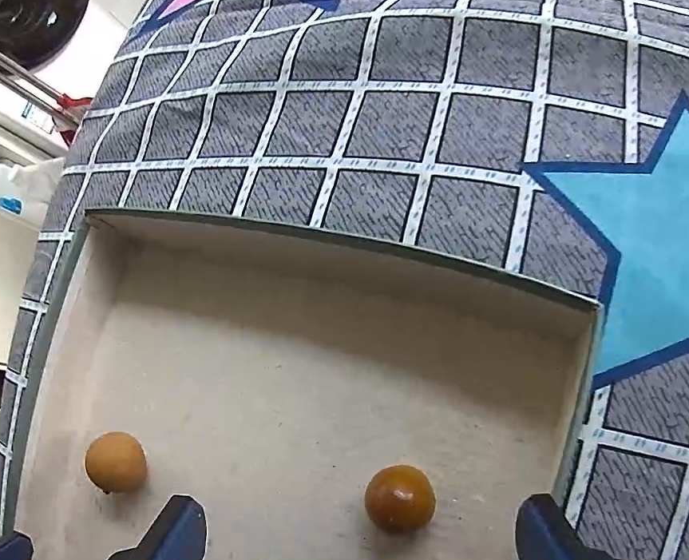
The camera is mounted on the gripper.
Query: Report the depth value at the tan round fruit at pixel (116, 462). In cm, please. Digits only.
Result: 17.3
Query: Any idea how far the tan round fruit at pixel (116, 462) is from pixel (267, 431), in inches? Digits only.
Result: 2.6
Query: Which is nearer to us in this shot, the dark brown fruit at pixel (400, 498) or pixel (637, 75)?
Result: dark brown fruit at pixel (400, 498)
